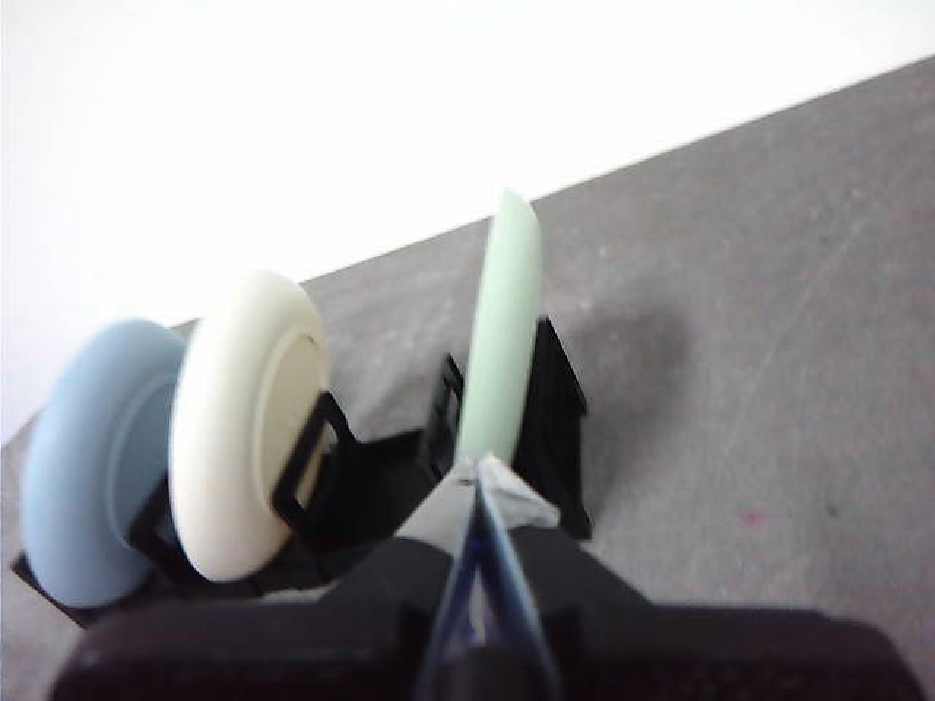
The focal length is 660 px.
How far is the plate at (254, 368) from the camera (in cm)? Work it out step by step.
True span ≈ 18.1 cm
Edge pixels: (203, 575), (280, 276)
Apparent span = √((280 − 203)² + (575 − 276)²) = 309 px
Depth = focal length × true span ÷ apparent span = 660 × 18.1 ÷ 309 = 38.7 cm
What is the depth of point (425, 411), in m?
0.548
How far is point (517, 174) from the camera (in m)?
0.798
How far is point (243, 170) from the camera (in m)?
0.842
